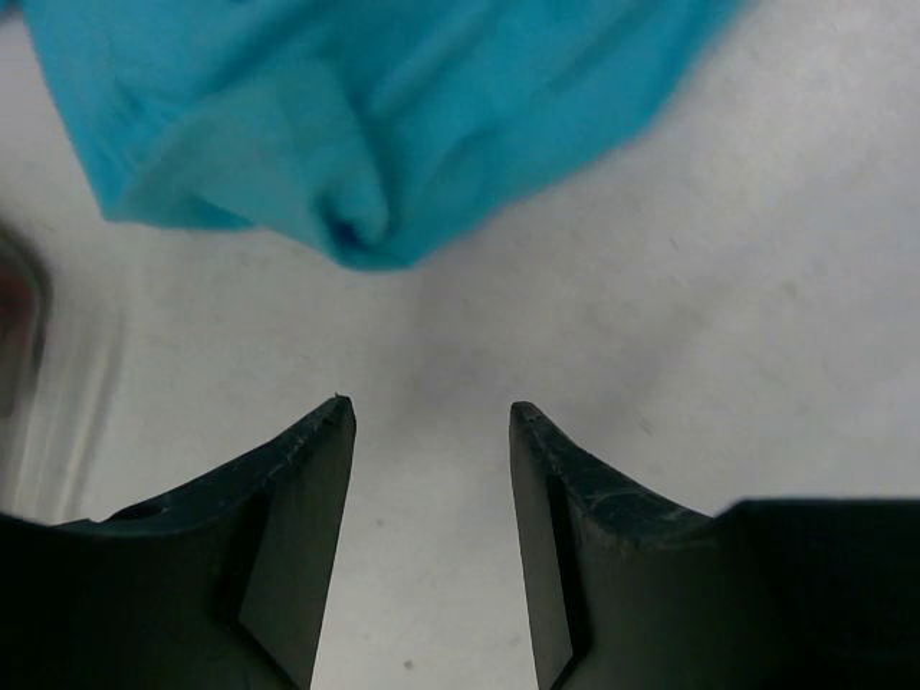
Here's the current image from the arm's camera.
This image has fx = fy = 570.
the turquoise cloth at (362,128) left-right offset from the fingertips (mm; count right as positive):
-19
the turquoise cloth at (362,128) depth along approach from the jaw tips (mm):
66
